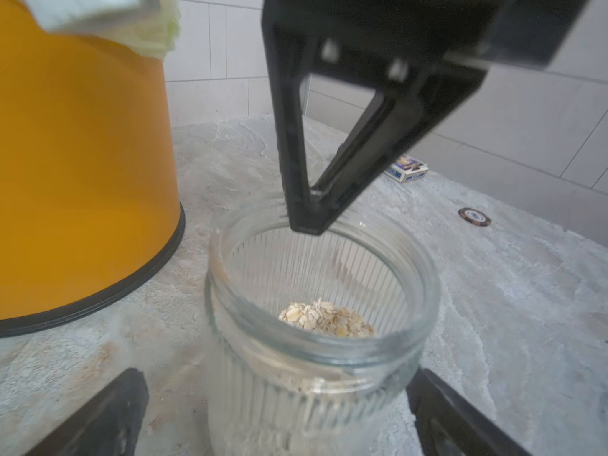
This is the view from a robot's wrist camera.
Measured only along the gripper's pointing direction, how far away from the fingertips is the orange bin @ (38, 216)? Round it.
~9 centimetres.

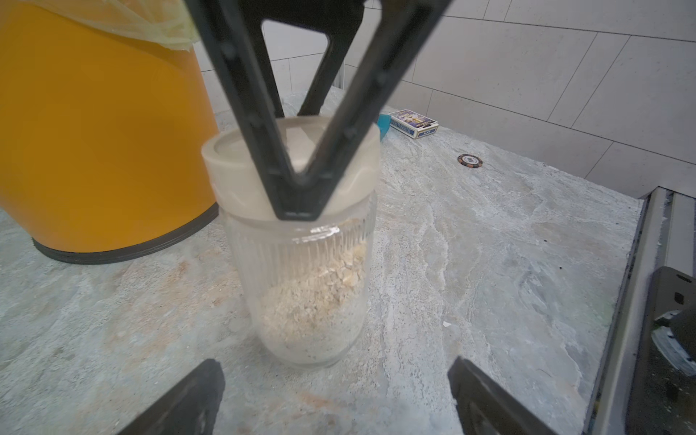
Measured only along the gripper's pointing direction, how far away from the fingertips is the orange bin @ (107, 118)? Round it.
~15 centimetres.

